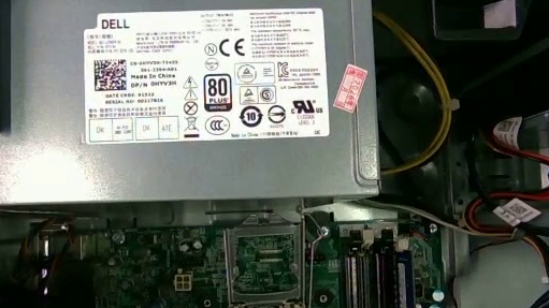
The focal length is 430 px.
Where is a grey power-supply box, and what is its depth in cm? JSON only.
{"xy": [187, 76], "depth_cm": 13.6}
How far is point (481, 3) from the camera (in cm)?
14.6
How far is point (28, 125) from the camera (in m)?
0.133
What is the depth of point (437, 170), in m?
0.292
